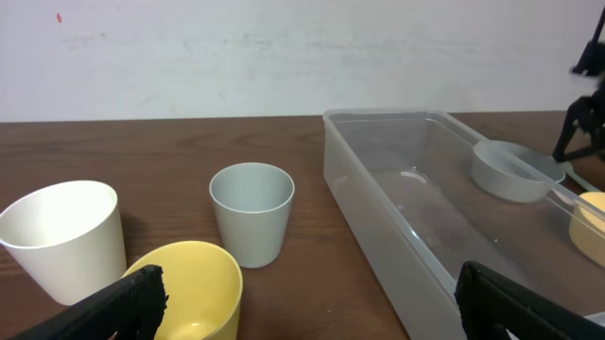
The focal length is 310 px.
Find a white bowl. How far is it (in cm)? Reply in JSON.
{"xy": [501, 178], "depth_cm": 34.0}
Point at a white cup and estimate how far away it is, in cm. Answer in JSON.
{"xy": [66, 255], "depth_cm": 21.8}
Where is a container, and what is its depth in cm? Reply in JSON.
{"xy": [429, 223], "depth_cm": 38.2}
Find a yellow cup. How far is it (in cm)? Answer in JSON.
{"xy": [202, 280], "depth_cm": 23.2}
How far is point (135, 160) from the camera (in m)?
0.45
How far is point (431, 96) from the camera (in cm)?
67.2
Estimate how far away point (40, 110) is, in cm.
51.4
